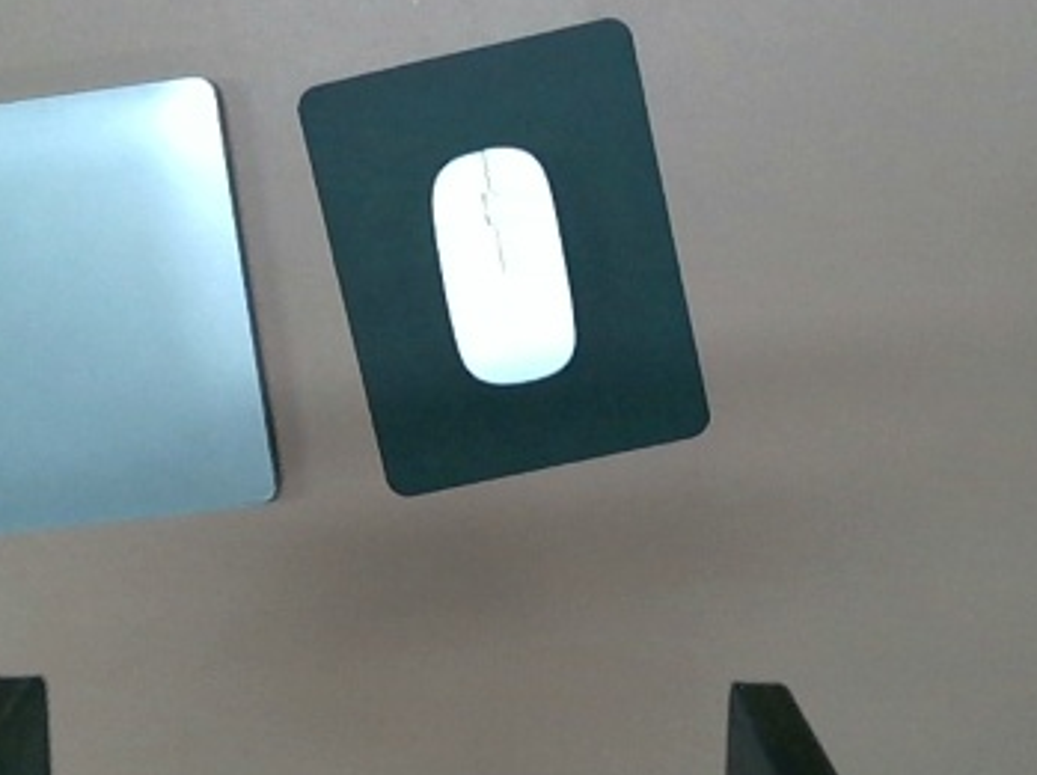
Query: what length is the mouse
Round it. Answer in a sentence.
Result: It comes to about 4in.
Query: Guess how far the mouse is from the lens. Round it. Tell me briefly.
Result: Estimated at 22in.
Query: is the mouse thinner than 1.3in across
Reply YES or NO.
Result: NO
